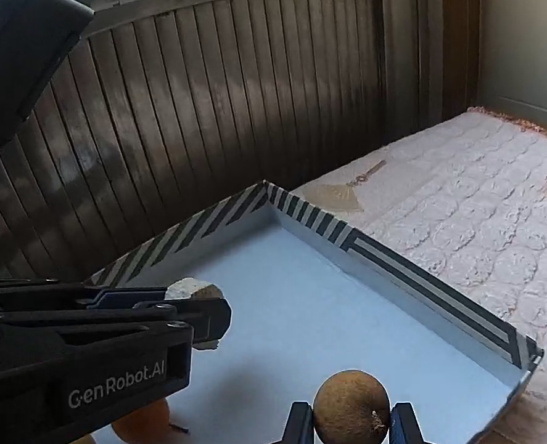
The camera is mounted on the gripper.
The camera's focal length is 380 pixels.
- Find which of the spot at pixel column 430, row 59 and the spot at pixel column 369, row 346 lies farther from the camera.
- The spot at pixel column 430, row 59.
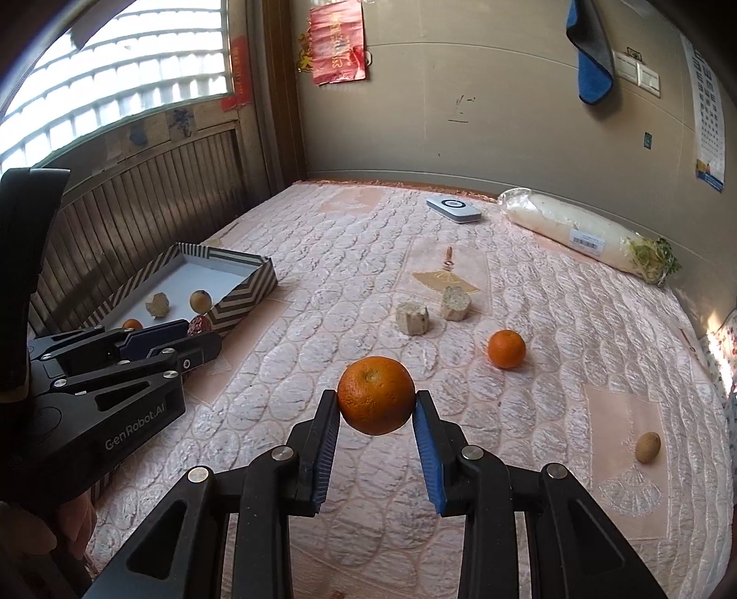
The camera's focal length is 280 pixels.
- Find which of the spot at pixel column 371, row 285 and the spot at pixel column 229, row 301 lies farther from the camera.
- The spot at pixel column 371, row 285.
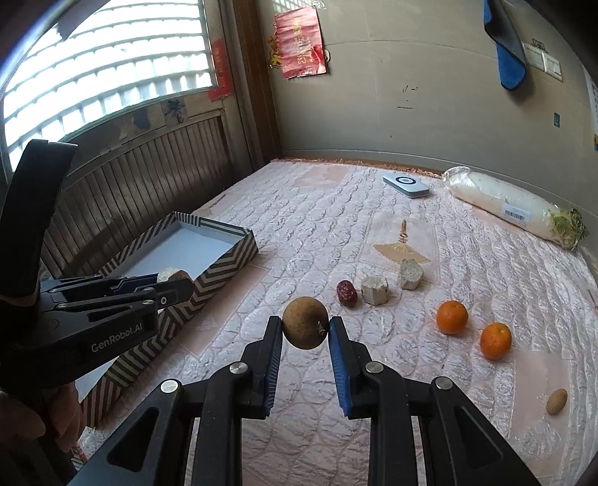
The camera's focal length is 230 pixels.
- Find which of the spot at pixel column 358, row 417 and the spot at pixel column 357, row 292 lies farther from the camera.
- The spot at pixel column 357, row 292.
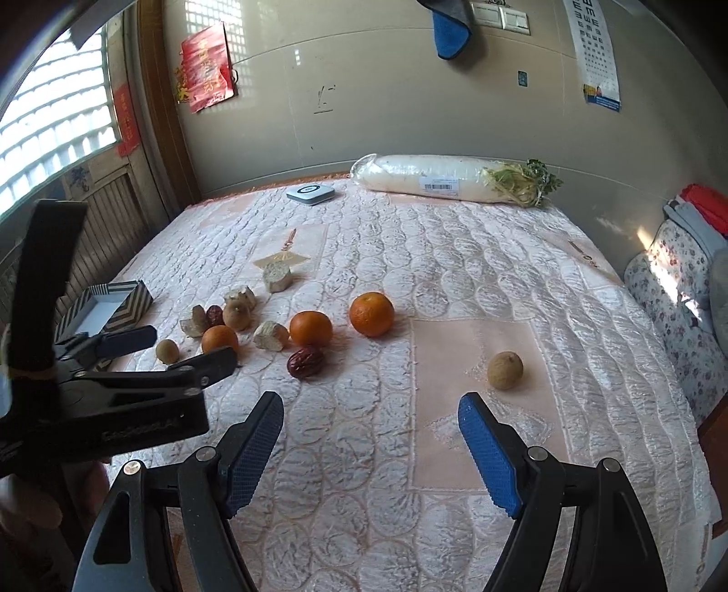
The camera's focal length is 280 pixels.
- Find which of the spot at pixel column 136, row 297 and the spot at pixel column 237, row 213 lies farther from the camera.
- The spot at pixel column 237, row 213.
